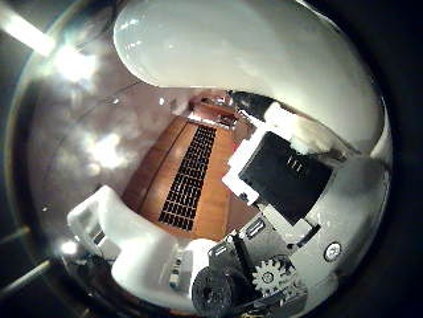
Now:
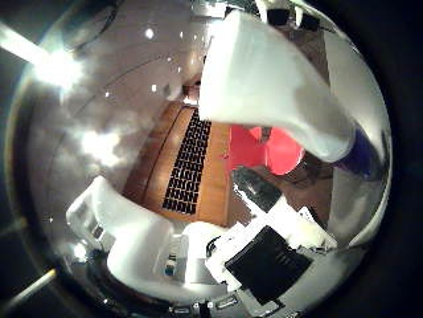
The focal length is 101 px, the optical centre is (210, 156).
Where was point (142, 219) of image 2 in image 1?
[149, 232]
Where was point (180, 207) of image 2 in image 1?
[177, 221]
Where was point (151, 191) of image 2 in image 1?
[149, 202]
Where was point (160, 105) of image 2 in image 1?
[166, 118]
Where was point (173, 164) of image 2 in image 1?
[173, 178]
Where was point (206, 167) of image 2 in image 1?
[206, 184]
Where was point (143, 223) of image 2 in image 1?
[150, 236]
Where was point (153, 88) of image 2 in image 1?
[161, 101]
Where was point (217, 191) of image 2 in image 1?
[216, 208]
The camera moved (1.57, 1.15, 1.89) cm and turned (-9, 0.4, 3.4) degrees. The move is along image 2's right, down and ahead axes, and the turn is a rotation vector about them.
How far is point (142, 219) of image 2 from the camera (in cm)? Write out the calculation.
In image 1: (149, 232)
Lens distortion: too large to triangulate
Estimated depth ≈ 13.5 cm
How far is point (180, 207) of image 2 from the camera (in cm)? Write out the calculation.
In image 1: (177, 221)
Lens distortion: too large to triangulate
Estimated depth ≈ 272.1 cm
